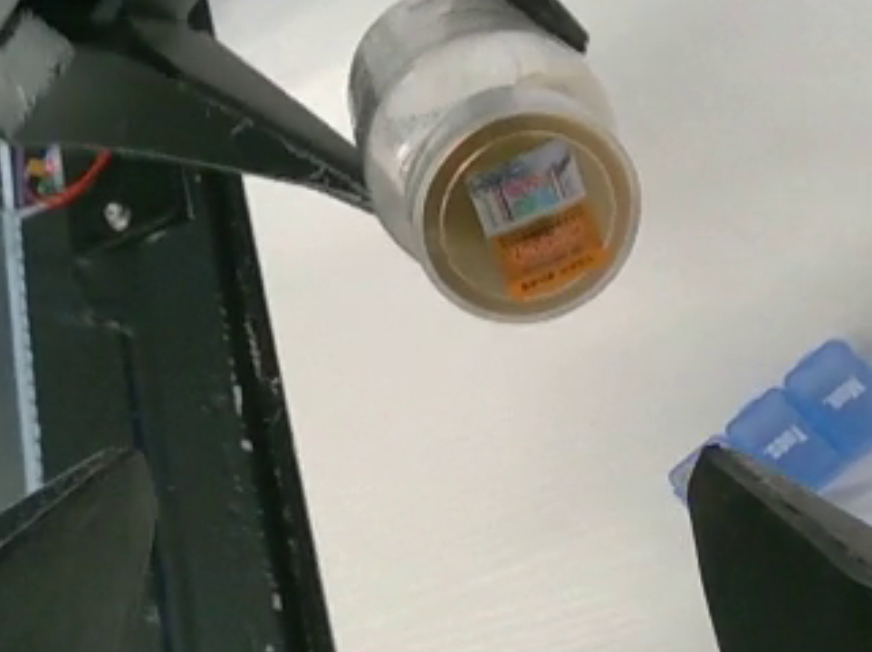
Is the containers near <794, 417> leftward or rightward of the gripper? right
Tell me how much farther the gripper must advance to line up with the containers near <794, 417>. 152 mm
